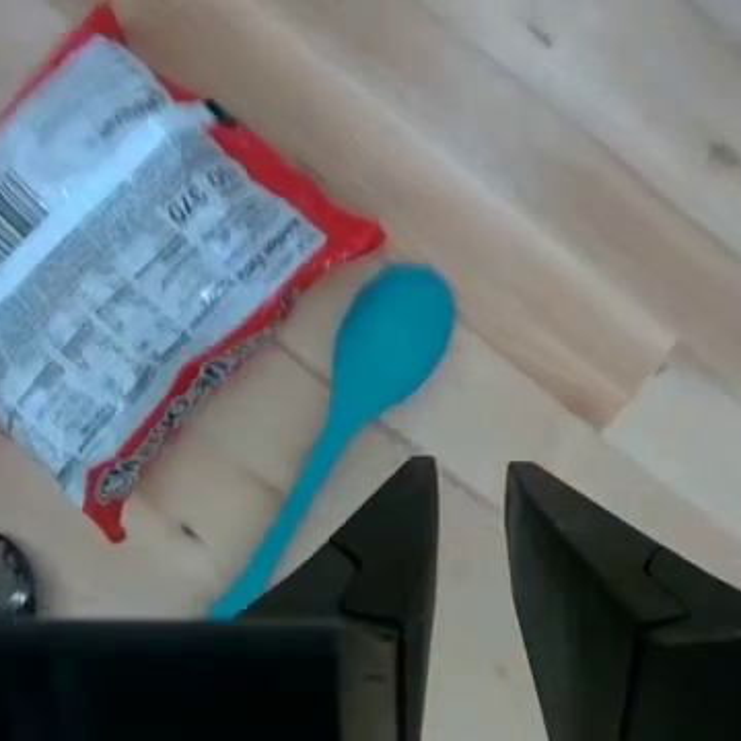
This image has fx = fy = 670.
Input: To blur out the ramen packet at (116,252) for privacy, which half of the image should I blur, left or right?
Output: left
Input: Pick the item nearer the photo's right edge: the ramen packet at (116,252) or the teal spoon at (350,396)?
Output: the teal spoon
